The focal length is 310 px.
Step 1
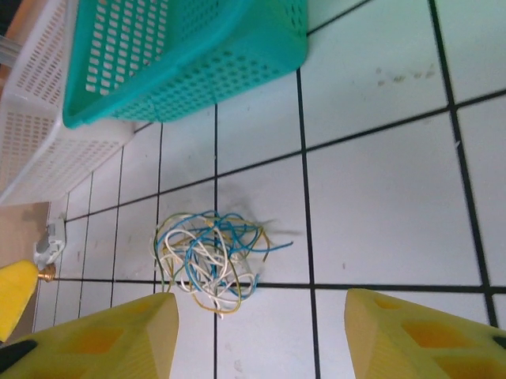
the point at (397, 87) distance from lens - 200 millimeters
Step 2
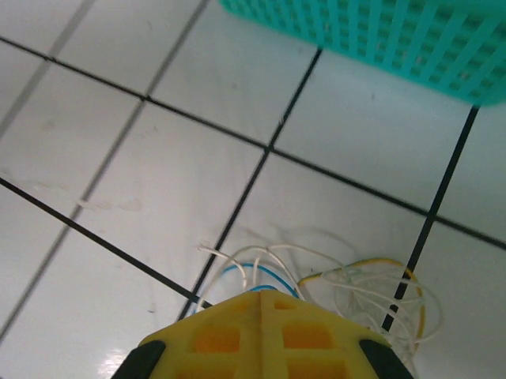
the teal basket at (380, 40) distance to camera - 156 millimeters
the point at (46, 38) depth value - 256 millimeters
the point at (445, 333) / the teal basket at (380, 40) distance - 150 millimeters
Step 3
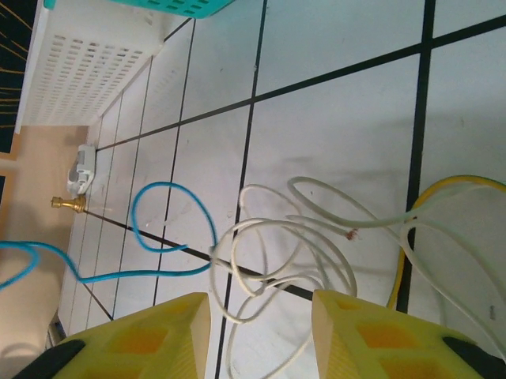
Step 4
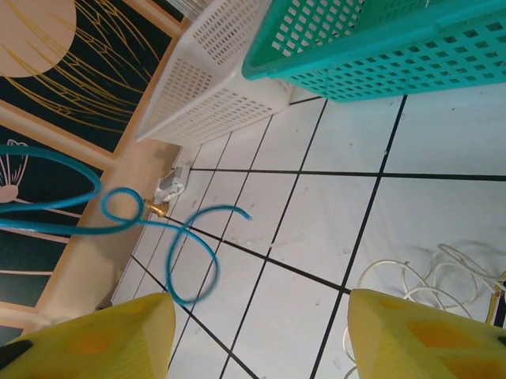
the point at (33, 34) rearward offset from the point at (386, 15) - 256 millimeters
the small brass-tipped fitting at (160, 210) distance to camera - 591 millimeters
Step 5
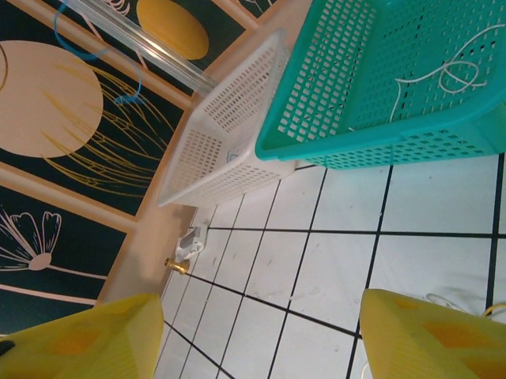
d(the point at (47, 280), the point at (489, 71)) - 793 millimeters
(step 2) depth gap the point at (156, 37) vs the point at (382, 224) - 63 millimeters
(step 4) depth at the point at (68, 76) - 626 millimeters
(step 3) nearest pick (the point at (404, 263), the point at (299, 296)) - The point at (404, 263)
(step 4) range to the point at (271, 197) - 364 millimeters
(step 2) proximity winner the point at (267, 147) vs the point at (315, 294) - The point at (315, 294)
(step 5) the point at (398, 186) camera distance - 318 millimeters
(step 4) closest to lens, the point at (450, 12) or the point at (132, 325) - The point at (132, 325)
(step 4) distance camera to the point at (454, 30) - 166 millimeters
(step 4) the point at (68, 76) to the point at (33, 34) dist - 90 millimeters
